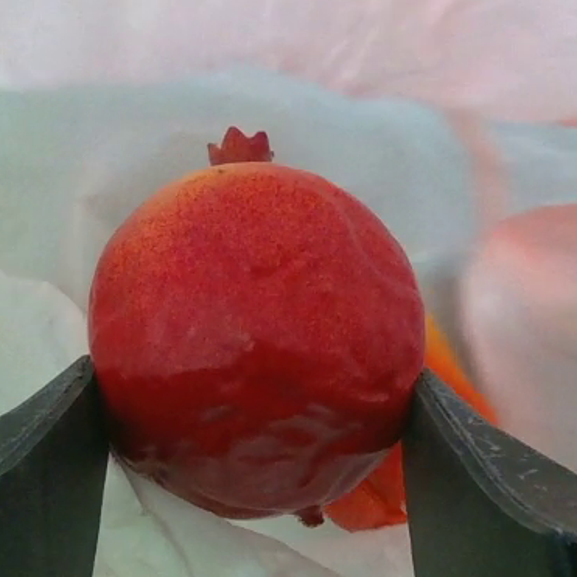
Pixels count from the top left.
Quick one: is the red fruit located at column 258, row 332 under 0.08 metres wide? Yes.
